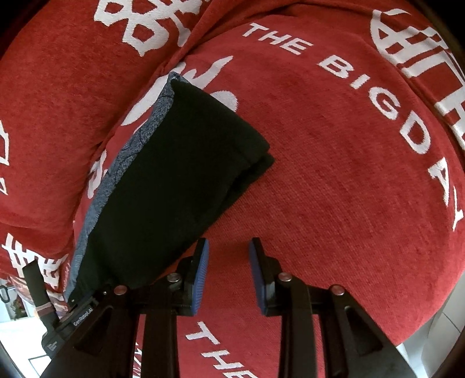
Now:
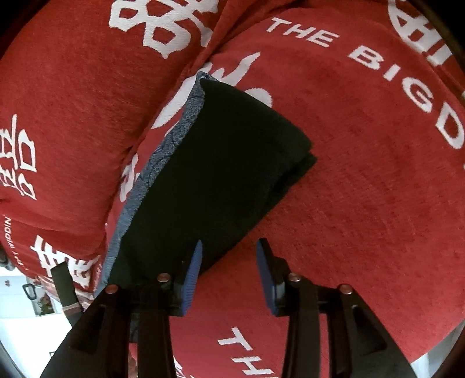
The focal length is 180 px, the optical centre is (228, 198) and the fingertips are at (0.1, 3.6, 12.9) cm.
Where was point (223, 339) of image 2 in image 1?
[191, 334]
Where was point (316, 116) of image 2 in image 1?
[278, 120]
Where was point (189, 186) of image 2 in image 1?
[153, 183]
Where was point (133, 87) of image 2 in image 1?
[108, 84]
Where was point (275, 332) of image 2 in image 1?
[240, 326]
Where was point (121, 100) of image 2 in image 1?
[95, 96]
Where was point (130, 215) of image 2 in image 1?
[97, 212]
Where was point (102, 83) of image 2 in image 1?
[79, 79]
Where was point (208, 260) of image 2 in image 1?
[169, 255]
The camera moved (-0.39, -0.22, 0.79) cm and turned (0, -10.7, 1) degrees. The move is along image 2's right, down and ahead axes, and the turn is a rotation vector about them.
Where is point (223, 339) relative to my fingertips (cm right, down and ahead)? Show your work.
Match in image 1: (191, 334)
Lens distortion: too large to triangulate
Depth ~ 14.5 cm
Right of the camera ~ -0.5 cm
Down from the camera ~ 14.7 cm
From the fingertips = (right, down, depth) - fingertips = (-0.5, 14.7, 14.5) - (0.1, 3.6, 12.9) = (-0.6, 11.1, 1.6) cm
Would closing now pinch that exact spot? no
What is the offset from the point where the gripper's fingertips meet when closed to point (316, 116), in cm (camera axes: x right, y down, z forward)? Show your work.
Match in image 1: (278, 120)
Lens distortion: too large to triangulate
Depth ~ 11.2 cm
Right of the camera ~ 6.6 cm
Down from the camera ~ -6.1 cm
From the fingertips = (right, down, depth) - fingertips = (6.6, -6.1, 11.2) - (0.1, 3.6, 12.9) = (6.5, -9.7, -1.7) cm
Would closing now pinch that exact spot? no
